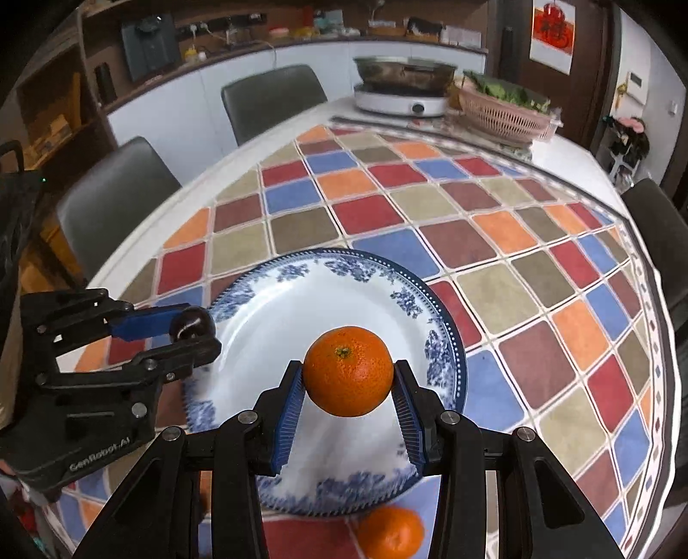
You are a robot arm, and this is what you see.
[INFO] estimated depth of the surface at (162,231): 31.2 centimetres
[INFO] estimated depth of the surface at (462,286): 22.8 centimetres
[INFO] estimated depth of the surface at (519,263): 24.1 centimetres
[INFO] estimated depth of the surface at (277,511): 12.4 centimetres
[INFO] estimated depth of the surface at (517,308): 21.0 centimetres
